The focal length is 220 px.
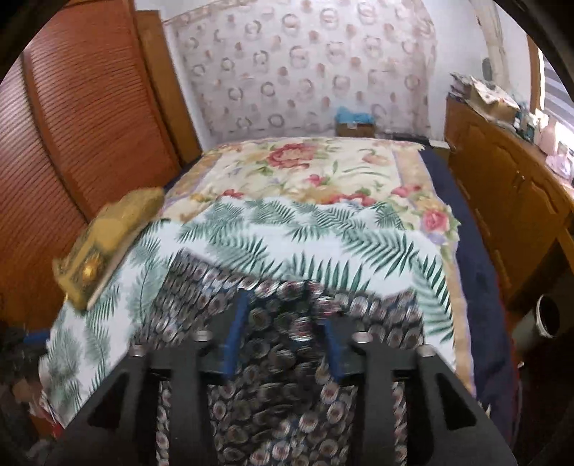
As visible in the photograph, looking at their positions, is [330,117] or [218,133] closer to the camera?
[330,117]

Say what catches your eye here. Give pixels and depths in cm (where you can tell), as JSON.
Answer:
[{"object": "wooden dresser", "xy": [502, 200]}, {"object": "bed", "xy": [323, 229], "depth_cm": 31.8}, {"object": "navy patterned garment", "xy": [287, 394]}, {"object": "folded mustard blanket", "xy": [107, 244], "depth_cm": 31.9}]

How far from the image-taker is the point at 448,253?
0.53 metres

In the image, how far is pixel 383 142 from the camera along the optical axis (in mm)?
1122

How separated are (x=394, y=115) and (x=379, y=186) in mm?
1233

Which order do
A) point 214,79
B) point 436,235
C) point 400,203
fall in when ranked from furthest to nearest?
1. point 214,79
2. point 400,203
3. point 436,235

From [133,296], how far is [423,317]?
40.8cm

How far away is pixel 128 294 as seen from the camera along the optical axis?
0.30 m

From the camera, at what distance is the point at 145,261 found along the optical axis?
1.134 feet

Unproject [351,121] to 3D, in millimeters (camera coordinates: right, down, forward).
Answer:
(567, -940, 1545)

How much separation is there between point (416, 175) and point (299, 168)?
22.20 inches

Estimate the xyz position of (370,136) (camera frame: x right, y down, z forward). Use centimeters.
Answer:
(70.6, -80.1, 150.9)

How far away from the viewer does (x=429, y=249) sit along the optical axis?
25.1 centimetres

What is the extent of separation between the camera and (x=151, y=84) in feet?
2.96

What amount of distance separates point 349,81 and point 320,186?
4.238 feet

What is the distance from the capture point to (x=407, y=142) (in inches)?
43.30

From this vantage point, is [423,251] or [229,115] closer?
[423,251]

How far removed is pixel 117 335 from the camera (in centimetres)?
24.2
